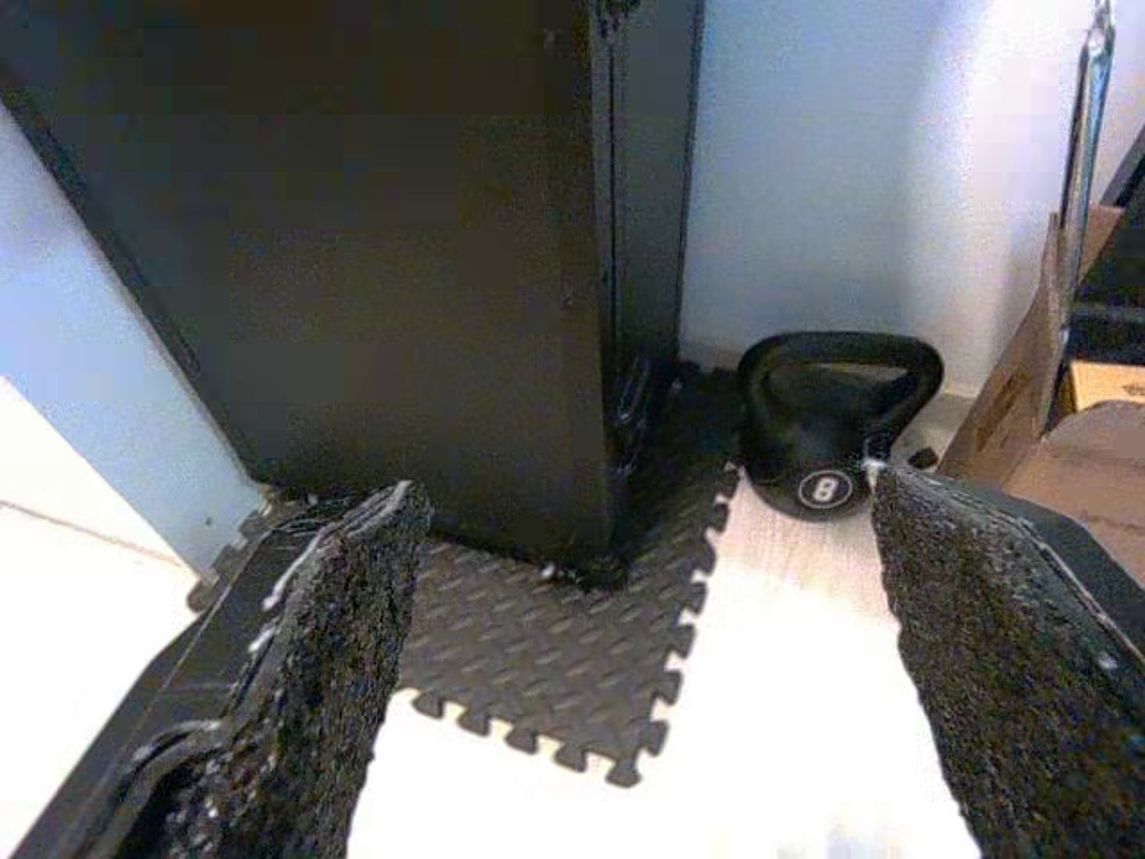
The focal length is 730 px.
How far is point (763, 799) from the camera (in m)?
0.749
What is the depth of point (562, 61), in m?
0.415
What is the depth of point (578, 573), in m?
0.868
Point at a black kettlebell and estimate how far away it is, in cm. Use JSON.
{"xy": [832, 430], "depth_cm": 88.2}
